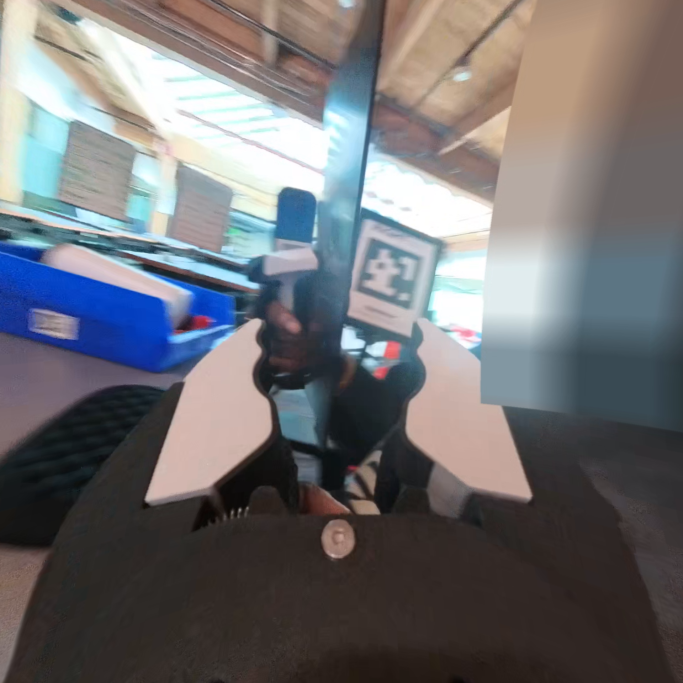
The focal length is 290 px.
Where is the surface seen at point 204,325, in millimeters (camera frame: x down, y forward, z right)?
(-28, 502, -240)

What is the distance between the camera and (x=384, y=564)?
46 mm

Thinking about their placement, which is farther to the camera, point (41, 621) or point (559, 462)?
point (559, 462)

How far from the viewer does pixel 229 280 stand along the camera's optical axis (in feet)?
5.788

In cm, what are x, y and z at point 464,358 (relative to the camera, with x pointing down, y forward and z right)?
(0.6, 9.8, 4.2)

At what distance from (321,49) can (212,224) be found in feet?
11.072

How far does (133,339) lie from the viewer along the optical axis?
367 millimetres

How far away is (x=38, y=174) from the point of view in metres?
4.538

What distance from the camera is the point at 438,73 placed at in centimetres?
313.6

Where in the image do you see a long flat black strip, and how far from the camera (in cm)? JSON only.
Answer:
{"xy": [347, 185], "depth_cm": 12.1}

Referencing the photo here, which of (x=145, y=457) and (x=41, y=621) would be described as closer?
(x=41, y=621)

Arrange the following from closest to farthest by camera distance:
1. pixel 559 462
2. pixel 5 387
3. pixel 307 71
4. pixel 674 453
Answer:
pixel 559 462
pixel 674 453
pixel 5 387
pixel 307 71

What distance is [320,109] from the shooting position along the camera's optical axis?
3.716m

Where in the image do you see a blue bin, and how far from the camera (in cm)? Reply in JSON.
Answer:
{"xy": [92, 314], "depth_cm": 35.8}

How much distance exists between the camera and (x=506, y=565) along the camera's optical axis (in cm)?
4.6

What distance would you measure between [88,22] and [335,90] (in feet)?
19.891

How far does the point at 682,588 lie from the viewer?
12.0 cm

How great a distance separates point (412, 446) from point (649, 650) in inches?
1.71

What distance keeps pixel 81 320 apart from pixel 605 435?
53.6cm
